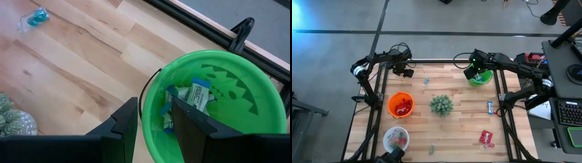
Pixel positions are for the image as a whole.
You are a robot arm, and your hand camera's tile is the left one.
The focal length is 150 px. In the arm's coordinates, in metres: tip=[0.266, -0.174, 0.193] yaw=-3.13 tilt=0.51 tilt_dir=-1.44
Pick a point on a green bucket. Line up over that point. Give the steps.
Green bucket: at (254, 91)
Spot straight below the gripper: (156, 104)
Error right in the picture ~ 0.129 m
Error up in the picture ~ 0.018 m
Picture right, in the arm's axes = (cos(yaw), sin(yaw)) = (cos(-3.13), sin(-3.13)) = (-1.000, -0.012)
Picture up, in the arm's axes = (-sin(yaw), cos(yaw)) = (0.012, -1.000)
Move = error right * picture right + error up * picture up = 0.129 * (-1.000, -0.012) + 0.018 * (0.012, -1.000) = (-0.129, -0.020) m
New position = tip + move = (0.266, -0.174) + (-0.129, -0.020) = (0.137, -0.194) m
Length of the move = sqrt((-0.129)**2 + (-0.020)**2) = 0.131 m
Lined up before the move (within 0.02 m)? 0.131 >= 0.02, so no
